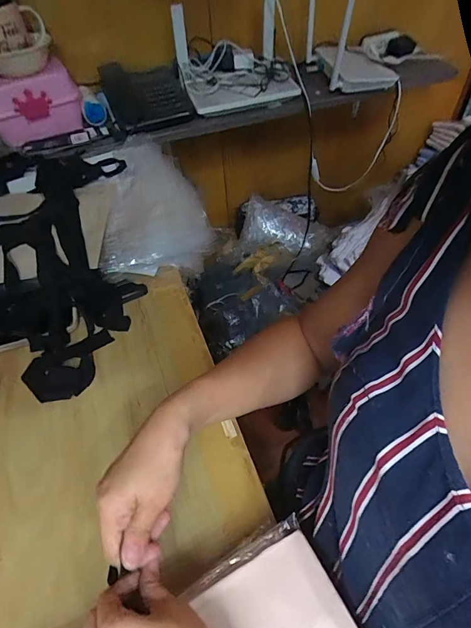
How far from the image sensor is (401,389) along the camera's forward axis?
21.4cm

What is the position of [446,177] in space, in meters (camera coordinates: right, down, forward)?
(0.122, -0.079, 0.214)

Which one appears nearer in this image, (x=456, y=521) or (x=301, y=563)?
(x=456, y=521)

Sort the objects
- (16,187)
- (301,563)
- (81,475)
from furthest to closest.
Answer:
1. (16,187)
2. (81,475)
3. (301,563)

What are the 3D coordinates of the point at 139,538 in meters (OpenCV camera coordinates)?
(-0.068, 0.160, 0.267)

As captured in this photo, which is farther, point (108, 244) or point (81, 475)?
point (108, 244)

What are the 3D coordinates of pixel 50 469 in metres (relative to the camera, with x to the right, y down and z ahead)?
(-0.205, 0.172, 0.414)

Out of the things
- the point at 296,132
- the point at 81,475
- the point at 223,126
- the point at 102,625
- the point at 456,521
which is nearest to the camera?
the point at 456,521

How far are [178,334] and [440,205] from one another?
37.0 cm

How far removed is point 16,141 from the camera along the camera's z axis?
77.3cm

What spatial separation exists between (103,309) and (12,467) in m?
0.222

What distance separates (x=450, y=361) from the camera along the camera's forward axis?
7.59 inches

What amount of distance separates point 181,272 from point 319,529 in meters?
0.399

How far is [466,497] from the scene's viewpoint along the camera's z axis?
6.84 inches

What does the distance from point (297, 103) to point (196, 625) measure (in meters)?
0.875

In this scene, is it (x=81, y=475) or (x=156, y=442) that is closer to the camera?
(x=156, y=442)

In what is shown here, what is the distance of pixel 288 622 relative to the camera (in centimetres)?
25.7

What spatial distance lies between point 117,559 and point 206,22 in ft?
3.193

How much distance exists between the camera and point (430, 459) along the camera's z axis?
7.51 inches

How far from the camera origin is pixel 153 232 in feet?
1.792

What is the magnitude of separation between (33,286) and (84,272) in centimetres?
6.9

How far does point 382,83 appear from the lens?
31.01 inches

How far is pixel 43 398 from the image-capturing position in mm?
467
